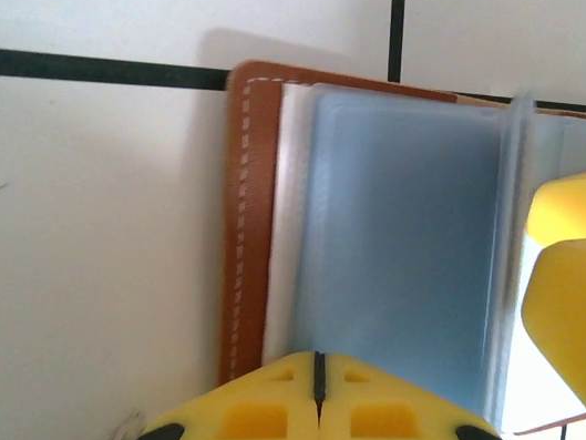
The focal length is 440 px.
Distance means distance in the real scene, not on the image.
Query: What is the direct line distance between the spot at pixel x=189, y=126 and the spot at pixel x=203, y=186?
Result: Approx. 1.2 centimeters
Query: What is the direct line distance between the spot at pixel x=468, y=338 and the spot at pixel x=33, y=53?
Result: Approx. 11.8 centimeters
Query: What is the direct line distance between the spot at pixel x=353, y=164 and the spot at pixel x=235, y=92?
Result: Approx. 3.0 centimeters
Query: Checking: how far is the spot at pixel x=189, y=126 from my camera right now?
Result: Approx. 8.3 centimeters
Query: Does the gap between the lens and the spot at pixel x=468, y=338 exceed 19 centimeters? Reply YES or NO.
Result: NO
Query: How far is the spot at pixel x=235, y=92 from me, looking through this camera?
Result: Approx. 8.0 centimeters
